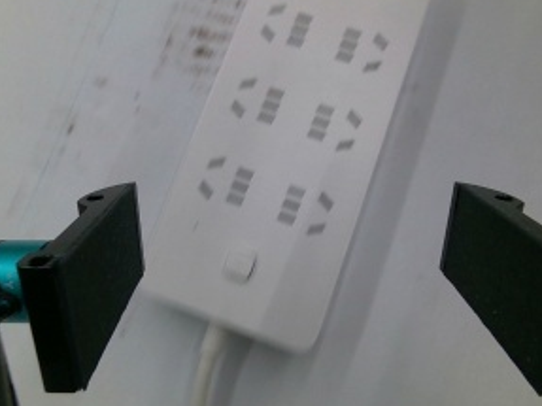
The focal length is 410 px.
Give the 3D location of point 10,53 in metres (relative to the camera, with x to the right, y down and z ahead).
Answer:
(-0.154, -0.088, 0.235)

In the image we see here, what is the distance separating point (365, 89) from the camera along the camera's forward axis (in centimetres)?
19.8

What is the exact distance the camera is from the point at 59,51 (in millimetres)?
234

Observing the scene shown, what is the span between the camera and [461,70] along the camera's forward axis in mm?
230

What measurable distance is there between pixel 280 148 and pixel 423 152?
83mm

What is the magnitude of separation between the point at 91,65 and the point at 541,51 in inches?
9.98

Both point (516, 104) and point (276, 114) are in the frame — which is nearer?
point (276, 114)

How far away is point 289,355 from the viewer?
20.4 centimetres

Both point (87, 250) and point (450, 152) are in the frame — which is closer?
point (87, 250)

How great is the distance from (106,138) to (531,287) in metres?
0.21

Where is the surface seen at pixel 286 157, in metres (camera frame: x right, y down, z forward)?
(0.007, -0.021, 0.192)

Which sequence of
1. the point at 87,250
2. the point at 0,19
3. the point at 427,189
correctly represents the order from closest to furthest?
the point at 87,250
the point at 427,189
the point at 0,19

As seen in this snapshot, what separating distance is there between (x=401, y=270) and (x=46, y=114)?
0.697ft

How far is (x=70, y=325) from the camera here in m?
0.07

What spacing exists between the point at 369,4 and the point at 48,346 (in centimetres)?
20.3

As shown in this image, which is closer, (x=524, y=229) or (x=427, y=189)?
(x=524, y=229)

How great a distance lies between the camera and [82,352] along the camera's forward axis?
74mm

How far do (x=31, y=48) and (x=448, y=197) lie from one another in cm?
25.1

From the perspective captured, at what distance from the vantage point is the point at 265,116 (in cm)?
19.6

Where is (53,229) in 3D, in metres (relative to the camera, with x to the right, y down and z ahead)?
(-0.117, 0.014, 0.217)

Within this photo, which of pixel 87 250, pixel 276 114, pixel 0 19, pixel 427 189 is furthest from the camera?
pixel 0 19

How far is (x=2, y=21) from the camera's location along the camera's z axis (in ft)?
0.78

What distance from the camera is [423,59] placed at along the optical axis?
231 mm
